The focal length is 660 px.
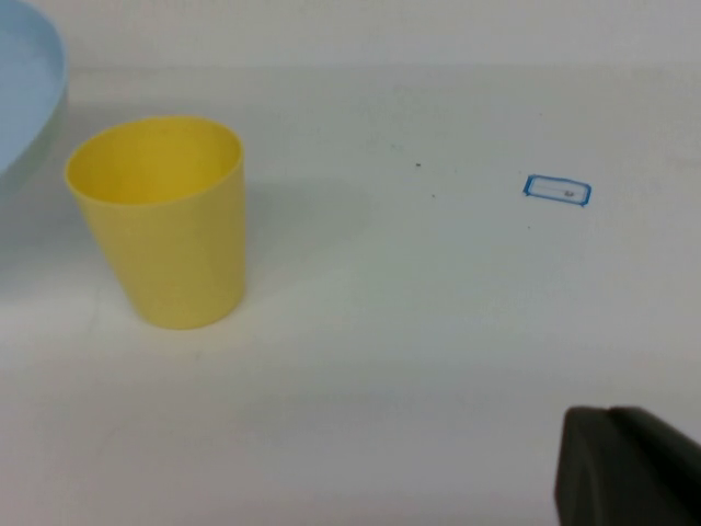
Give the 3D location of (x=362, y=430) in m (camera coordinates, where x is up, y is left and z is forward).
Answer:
(-0.065, -0.008, 0.269)

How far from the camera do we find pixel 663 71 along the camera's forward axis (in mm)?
490

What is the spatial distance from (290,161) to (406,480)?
23.6 cm

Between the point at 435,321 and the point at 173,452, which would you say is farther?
the point at 435,321

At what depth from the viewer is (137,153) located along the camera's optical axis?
33.0cm

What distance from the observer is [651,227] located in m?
0.36

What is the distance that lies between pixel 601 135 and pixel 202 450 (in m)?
0.32

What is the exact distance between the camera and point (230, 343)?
30.8 centimetres

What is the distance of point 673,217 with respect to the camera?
36.2cm

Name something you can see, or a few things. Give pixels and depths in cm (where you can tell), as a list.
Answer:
- cup (163, 219): 26.9 cm
- plate (26, 87)

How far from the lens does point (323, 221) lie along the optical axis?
37.4 centimetres

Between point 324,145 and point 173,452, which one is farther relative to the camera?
point 324,145

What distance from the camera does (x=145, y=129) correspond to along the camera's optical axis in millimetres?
328

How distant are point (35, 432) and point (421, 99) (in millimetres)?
332

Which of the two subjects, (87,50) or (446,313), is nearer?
(446,313)

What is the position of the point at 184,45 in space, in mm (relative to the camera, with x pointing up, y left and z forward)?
(183, 128, 542)

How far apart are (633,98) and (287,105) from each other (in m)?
0.24

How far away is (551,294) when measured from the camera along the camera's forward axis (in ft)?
1.05
